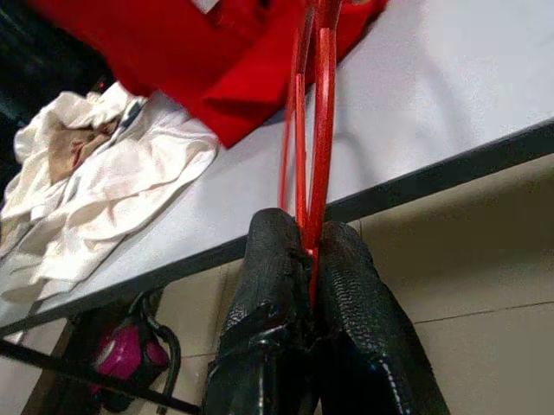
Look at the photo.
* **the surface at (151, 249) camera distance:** 24.7 cm
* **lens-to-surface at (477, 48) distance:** 16.9 cm
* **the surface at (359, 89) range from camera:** 20.7 cm
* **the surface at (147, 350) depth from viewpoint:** 110.3 cm
